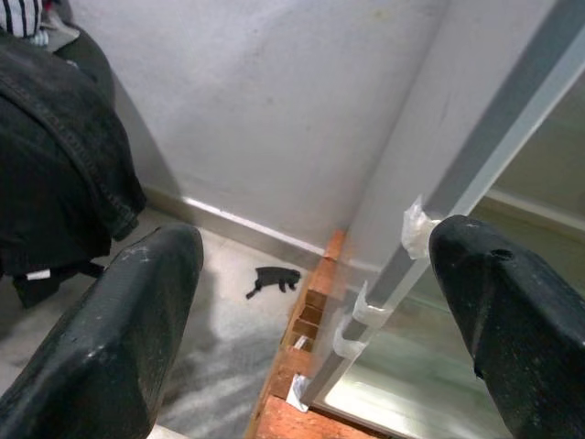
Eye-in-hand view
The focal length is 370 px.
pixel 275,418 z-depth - 59.4 cm
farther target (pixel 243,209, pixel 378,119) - Pixel 243,209
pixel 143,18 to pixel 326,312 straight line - 65.1 cm
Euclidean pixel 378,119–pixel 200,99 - 37.1 cm
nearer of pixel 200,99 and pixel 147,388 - Pixel 147,388
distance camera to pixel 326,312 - 68.8 cm
